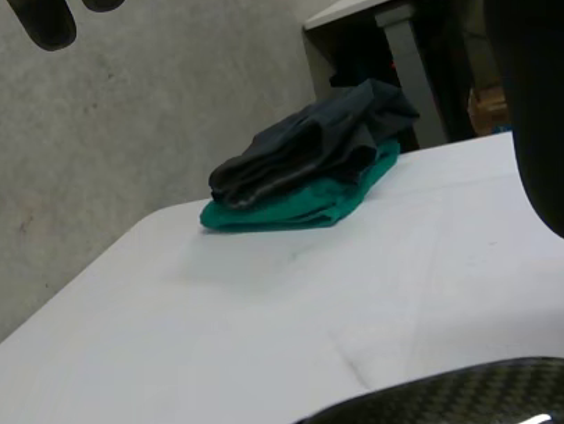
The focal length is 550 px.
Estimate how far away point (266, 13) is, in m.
1.546
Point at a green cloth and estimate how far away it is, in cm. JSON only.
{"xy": [324, 200], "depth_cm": 62.2}
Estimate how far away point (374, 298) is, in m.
0.467
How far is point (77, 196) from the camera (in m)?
0.849
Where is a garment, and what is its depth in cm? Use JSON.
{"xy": [334, 138], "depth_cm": 61.3}
